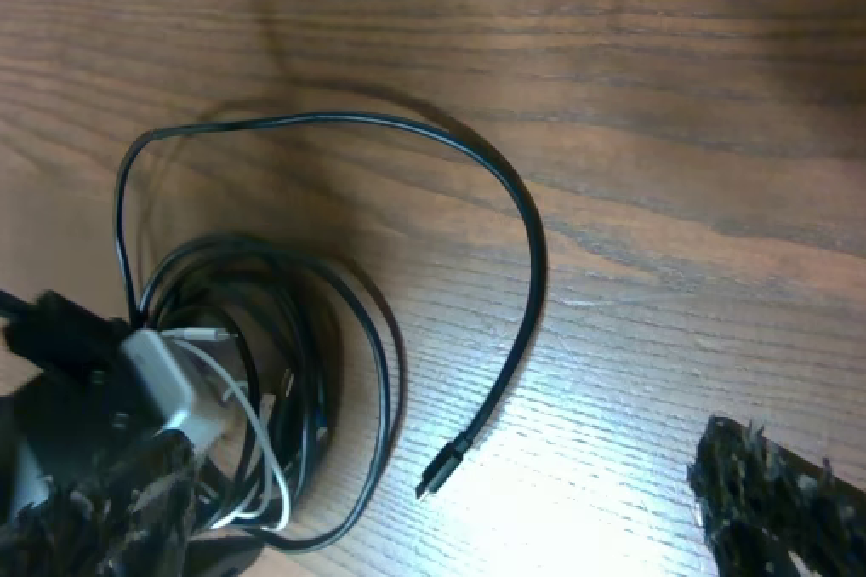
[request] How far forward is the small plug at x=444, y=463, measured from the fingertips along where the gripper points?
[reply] Still 109mm.
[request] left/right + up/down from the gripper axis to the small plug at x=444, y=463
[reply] Move the gripper 5mm to the right and 97mm down.
